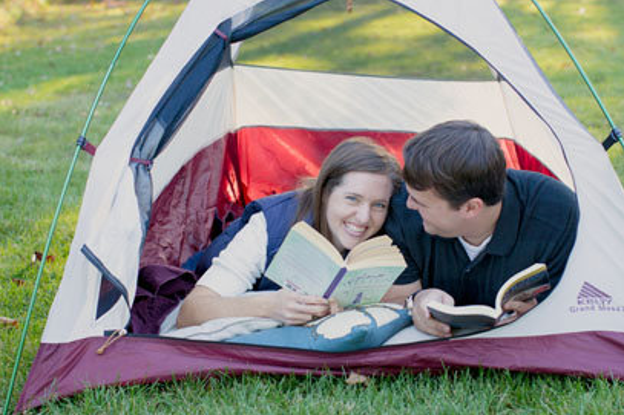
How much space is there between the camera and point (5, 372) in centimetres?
251

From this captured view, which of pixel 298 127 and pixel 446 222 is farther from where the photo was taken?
pixel 298 127

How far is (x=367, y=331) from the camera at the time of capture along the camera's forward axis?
2.28 meters

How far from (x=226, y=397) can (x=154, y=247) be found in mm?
1107

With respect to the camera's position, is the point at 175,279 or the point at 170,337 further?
the point at 175,279

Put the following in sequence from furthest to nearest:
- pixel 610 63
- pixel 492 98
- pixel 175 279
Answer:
pixel 610 63
pixel 492 98
pixel 175 279

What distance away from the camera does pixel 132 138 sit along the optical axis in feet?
8.41

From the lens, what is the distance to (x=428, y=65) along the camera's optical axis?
3.94m

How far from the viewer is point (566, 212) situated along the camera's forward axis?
7.75ft

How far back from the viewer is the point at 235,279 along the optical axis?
8.47ft

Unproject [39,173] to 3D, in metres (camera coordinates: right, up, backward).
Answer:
(-1.45, 0.18, -4.57)

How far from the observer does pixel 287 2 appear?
2802 millimetres

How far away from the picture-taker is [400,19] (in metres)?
3.80

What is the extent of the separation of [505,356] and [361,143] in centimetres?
77

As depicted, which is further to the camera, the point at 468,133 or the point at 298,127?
the point at 298,127

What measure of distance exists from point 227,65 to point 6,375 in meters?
1.90

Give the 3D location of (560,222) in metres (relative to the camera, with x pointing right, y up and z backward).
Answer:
(0.71, -0.04, -2.36)

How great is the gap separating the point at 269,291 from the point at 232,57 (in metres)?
1.75

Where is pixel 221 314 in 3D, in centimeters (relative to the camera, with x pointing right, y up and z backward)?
(-26, -31, -247)

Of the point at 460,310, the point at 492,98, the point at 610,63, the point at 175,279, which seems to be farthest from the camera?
the point at 610,63

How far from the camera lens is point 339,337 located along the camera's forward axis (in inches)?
89.8

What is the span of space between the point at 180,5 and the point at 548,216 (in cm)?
867

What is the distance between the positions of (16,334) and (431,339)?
1348 millimetres
